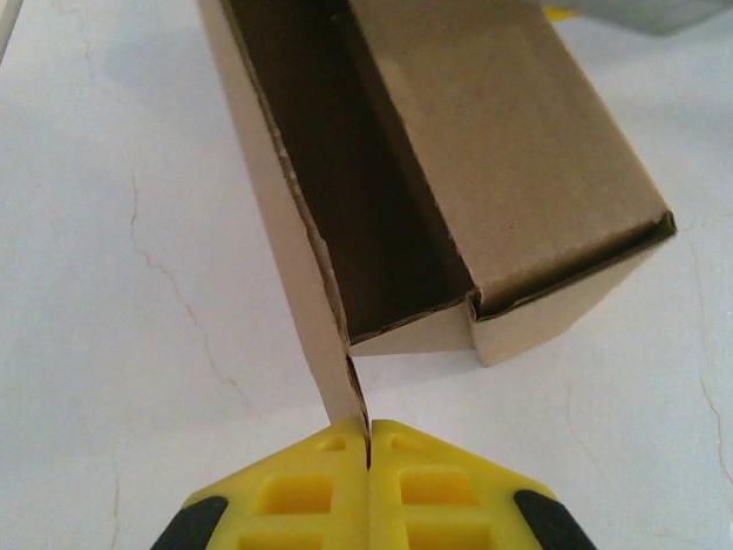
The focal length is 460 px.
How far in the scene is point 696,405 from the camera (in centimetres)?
22.5

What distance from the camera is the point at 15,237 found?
0.400 metres

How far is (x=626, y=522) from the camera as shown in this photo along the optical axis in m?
0.222

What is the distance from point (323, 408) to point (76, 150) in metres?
0.322

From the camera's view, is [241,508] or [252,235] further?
[252,235]

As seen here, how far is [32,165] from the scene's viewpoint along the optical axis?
1.362 ft

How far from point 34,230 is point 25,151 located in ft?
0.281

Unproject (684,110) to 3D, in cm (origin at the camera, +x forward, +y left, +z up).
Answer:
(25.7, -17.8, 9.2)

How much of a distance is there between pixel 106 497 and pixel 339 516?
33.2 centimetres

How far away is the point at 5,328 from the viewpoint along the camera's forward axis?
1.243 feet

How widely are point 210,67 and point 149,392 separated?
0.853 ft

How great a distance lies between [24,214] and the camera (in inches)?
15.90

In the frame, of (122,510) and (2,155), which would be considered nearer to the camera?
(122,510)

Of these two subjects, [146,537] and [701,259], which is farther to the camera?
[146,537]

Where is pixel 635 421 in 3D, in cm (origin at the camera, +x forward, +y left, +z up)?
(23.1, -13.5, -7.4)

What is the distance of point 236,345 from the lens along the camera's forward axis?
0.310m

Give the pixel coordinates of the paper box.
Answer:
(504, 169)

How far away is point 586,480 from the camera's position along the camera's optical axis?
23.1 cm
